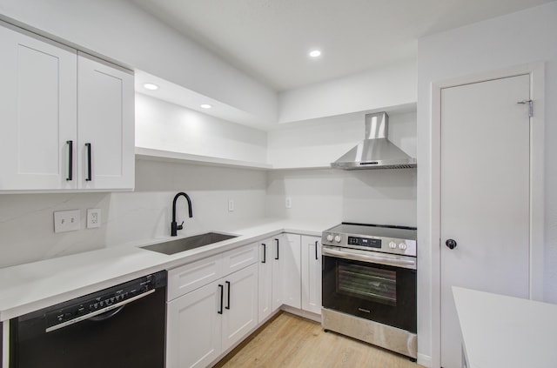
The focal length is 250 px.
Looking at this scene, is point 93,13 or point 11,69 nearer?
point 11,69

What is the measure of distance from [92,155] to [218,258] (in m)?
1.01

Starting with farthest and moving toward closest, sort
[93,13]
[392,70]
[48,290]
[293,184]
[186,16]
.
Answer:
[293,184]
[392,70]
[186,16]
[93,13]
[48,290]

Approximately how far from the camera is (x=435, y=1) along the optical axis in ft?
5.02

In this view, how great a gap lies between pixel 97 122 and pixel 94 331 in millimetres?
1057

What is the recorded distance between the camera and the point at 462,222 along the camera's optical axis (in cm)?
177

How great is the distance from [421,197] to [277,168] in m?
1.60

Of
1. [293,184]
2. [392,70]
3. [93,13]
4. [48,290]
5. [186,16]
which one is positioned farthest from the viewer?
[293,184]

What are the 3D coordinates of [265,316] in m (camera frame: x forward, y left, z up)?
(2.27, 0.12, -1.21)

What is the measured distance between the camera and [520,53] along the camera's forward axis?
5.27 ft

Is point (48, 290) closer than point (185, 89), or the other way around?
point (48, 290)

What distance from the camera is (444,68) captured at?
182 centimetres

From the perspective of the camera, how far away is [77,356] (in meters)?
1.09

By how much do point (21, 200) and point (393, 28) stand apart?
8.48 ft

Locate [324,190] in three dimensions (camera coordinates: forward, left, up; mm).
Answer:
(2990, -550, -73)

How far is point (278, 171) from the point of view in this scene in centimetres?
334

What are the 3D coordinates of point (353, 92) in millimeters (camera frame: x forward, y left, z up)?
(2520, -764, 927)

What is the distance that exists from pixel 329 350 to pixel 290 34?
2.52 metres

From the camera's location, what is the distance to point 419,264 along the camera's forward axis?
75.1 inches

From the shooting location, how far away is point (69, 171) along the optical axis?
1.25 meters

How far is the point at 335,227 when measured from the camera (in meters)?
2.49

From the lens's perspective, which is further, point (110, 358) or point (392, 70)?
point (392, 70)

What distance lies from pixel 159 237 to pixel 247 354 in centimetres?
117
